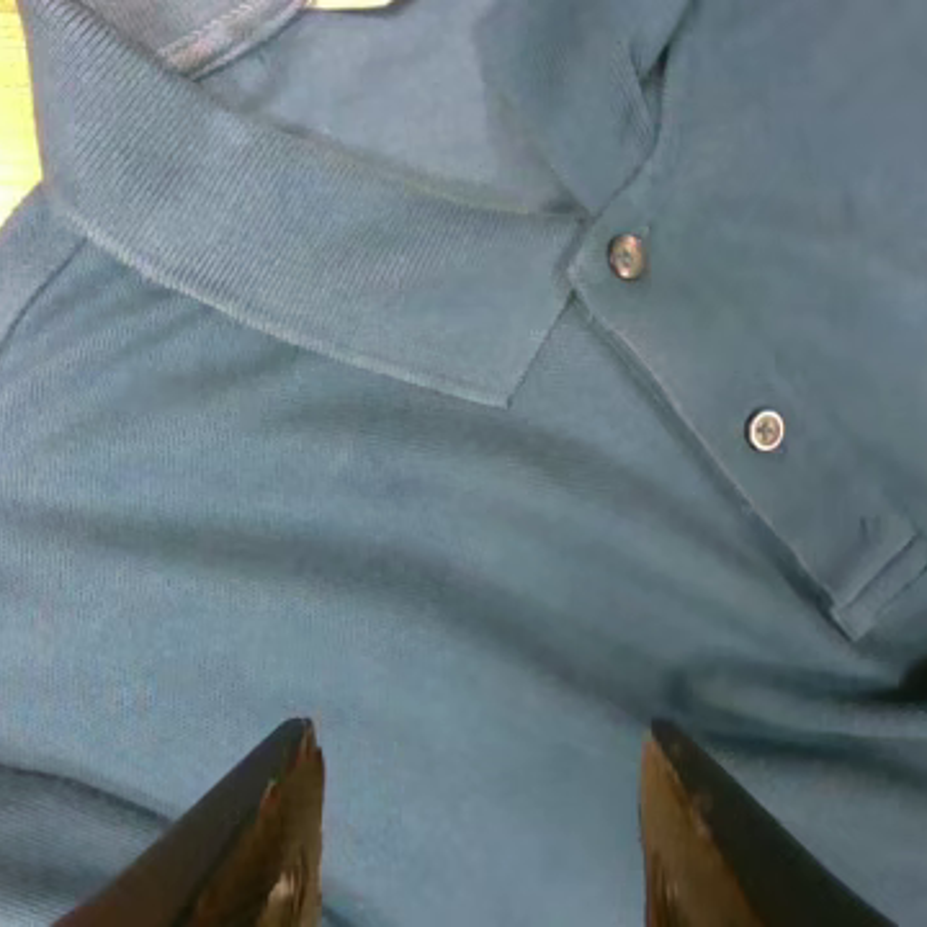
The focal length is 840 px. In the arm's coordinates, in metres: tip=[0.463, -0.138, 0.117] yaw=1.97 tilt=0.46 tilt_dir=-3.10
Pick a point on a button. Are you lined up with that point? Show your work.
Button: at (627, 248)
Going straight down, the gripper lands at: (399, 577)
Offset right in the picture ≈ 0.059 m
Offset up in the picture ≈ 0.088 m
Picture right, in the arm's axes = (cos(yaw), sin(yaw)) = (cos(1.97), sin(1.97)) = (-0.389, 0.921)
Picture up, in the arm's axes = (-sin(yaw), cos(yaw)) = (-0.921, -0.389)
Move = offset right × picture right + offset up × picture up = 0.059 × (-0.389, 0.921) + 0.088 × (-0.921, -0.389) = (-0.104, 0.020) m
New position = tip + move = (0.463, -0.138) + (-0.104, 0.020) = (0.359, -0.118) m
Distance to move = √((-0.104)² + 0.020²) = 0.106 m
Lined up (within 0.02 m)? 0.106 ≥ 0.02, so no
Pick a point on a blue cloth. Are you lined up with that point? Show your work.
Blue cloth: at (312, 462)
Going straight down, the gripper lands at: (399, 577)
Offset right in the picture ≈ -0.023 m
Offset up in the picture ≈ 0.030 m
Picture right, in the arm's axes = (cos(yaw), sin(yaw)) = (cos(1.97), sin(1.97)) = (-0.389, 0.921)
Picture up, in the arm's axes = (-sin(yaw), cos(yaw)) = (-0.921, -0.389)
Move = offset right × picture right + offset up × picture up = -0.023 × (-0.389, 0.921) + 0.030 × (-0.921, -0.389) = (-0.019, -0.033) m
New position = tip + move = (0.463, -0.138) + (-0.019, -0.033) = (0.444, -0.171) m
Distance to move = √((-0.019)² + (-0.033)²) = 0.038 m
Lined up (within 0.02 m)? 0.038 ≥ 0.02, so no
